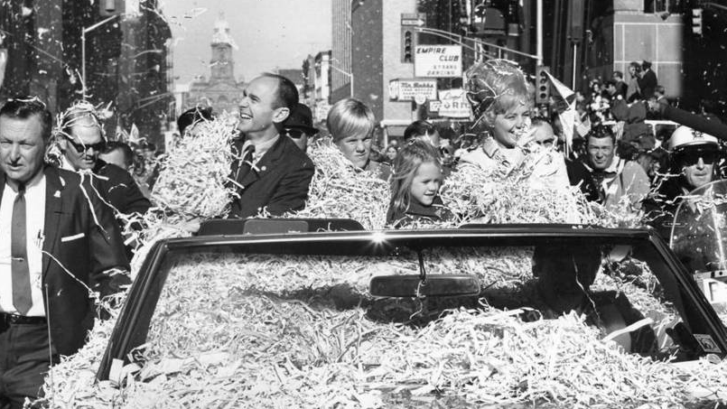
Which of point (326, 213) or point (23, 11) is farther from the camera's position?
point (23, 11)

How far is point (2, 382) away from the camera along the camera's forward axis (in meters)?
5.14

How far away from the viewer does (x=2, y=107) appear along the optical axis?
543 cm

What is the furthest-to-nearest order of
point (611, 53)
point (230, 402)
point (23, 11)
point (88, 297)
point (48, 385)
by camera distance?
point (23, 11) → point (611, 53) → point (88, 297) → point (48, 385) → point (230, 402)

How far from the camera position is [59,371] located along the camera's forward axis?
422 cm

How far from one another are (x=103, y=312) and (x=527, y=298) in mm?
2059

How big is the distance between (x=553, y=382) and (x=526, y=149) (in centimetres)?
244

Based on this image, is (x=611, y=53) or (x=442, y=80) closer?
(x=611, y=53)

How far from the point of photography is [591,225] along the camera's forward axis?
432 cm

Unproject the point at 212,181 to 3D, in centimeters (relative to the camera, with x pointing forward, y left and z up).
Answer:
(526, 67, 10)

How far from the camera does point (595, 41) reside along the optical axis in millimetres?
42544

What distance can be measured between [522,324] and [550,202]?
4.66 feet

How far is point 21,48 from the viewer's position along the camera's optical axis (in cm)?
6707

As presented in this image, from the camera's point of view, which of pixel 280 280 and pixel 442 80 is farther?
pixel 442 80

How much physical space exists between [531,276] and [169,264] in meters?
1.29

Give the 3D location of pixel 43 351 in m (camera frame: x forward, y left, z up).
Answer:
(5.23, 1.41, -0.65)

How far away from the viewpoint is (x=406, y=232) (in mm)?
3947

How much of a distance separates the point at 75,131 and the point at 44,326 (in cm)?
265

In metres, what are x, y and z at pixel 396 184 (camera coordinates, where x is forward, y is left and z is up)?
(5.75, -0.16, 0.10)

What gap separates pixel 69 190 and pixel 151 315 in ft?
5.78

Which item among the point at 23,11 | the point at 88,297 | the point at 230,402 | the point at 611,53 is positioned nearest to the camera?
the point at 230,402

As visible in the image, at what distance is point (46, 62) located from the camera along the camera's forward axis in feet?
236

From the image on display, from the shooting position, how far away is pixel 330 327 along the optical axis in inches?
161
